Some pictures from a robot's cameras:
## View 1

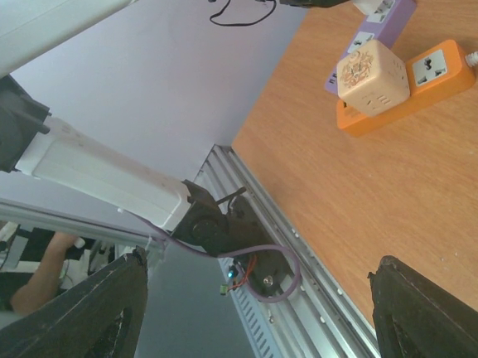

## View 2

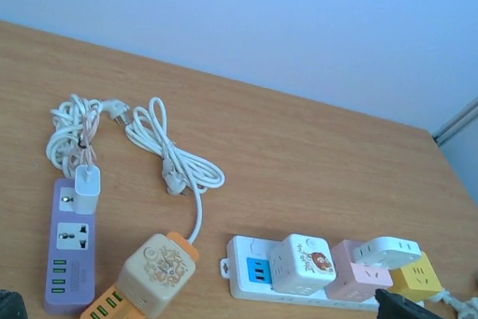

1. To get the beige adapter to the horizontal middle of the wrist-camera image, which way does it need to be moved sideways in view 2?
right
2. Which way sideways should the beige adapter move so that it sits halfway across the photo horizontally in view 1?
left
